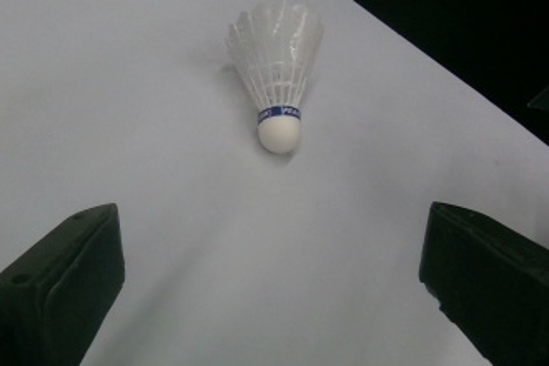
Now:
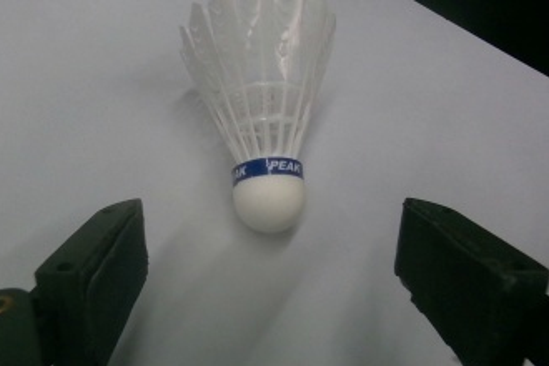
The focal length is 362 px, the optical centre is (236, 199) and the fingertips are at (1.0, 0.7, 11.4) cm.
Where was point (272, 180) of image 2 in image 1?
[283, 119]
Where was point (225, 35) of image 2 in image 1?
[261, 32]
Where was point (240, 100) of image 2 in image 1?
[267, 72]
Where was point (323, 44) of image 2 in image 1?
[316, 42]
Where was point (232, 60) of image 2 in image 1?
[263, 47]
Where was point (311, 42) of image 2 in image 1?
[309, 40]
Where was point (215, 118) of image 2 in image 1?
[247, 83]
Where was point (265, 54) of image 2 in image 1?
[283, 45]
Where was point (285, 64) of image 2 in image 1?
[294, 52]
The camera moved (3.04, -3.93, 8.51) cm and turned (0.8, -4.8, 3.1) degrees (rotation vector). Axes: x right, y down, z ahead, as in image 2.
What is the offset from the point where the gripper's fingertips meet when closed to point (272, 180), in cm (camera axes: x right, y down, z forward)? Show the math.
Same point in image 1: (283, 119)
Lens distortion: small
Corrected for the turn = (283, 119) rotated by (-0.8, 4.8, -3.1) degrees = (310, 120)
Shift in y = 120 - 180 = -60 px
Pixels from centre = 120 - 199 = -79 px
Depth = (focal length * move down - pixels from centre * move ahead) / shift = (362 * (-3.93) - (-79) * 8.51) / (-60) = (-1422.66 - (-672.29)) / (-60) = -750.37 / (-60) = 12.5 cm
Right of the camera = (x - centre x) * depth / focal length = (272 - 236) * 12.5 / 362 = 1.2 cm
Down from the camera = (y - centre y) * depth / focal length = (180 - 199) * 12.5 / 362 = -0.7 cm
From the fingertips = (right, down, depth) - fingertips = (1.2, -0.7, 12.5) - (1.0, 0.7, 11.4) = (0.2, -1.4, 1.1) cm
Between the fingers? no
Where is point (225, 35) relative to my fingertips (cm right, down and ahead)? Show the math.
Same point in image 1: (261, 32)
Lens distortion: small
Corrected for the turn = (261, 32) rotated by (-0.8, 4.8, -3.1) degrees = (282, 35)
Shift in x = 282 - 225 = 57 px
Pixels from centre = 282 - 236 = 46 px
Depth = (focal length * move right - pixels from centre * move ahead) / shift = (362 * 3.04 - 46 * 8.51) / 57 = (1100.48 - 391.46) / 57 = 709.02 / 57 = 12.4 cm
Right of the camera = (x - centre x) * depth / focal length = (225 - 236) * 12.4 / 362 = -0.4 cm
Down from the camera = (y - centre y) * depth / focal length = (35 - 199) * 12.4 / 362 = -5.6 cm
From the fingertips = (right, down, depth) - fingertips = (-0.4, -5.6, 12.4) - (1.0, 0.7, 11.4) = (-1.4, -6.3, 1.0) cm
Between the fingers? no
